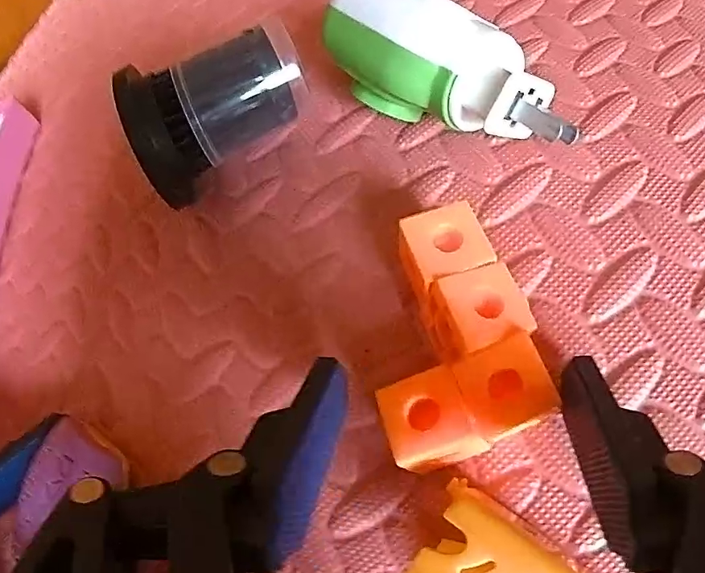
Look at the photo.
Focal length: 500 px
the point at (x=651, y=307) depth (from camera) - 12 cm
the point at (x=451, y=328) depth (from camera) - 12 cm
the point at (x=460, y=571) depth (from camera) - 9 cm
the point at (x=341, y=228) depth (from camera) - 16 cm
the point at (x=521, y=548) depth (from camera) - 9 cm
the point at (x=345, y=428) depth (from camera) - 14 cm
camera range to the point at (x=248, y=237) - 17 cm
